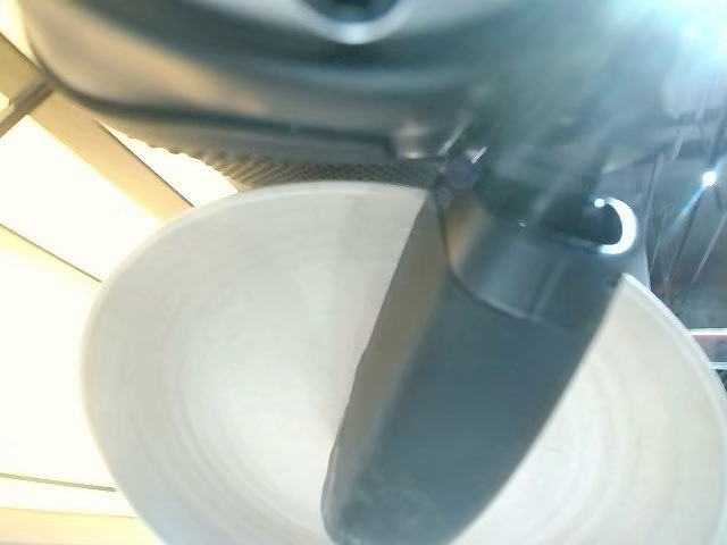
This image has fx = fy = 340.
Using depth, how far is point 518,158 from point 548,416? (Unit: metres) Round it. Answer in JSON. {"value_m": 0.05}
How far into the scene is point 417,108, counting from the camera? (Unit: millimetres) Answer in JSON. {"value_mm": 63}
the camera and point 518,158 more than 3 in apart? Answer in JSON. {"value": false}
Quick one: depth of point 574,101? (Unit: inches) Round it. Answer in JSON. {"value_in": 3}
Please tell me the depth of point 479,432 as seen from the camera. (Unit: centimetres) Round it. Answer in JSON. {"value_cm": 6}
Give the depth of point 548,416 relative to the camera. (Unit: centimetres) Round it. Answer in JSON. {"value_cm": 6}
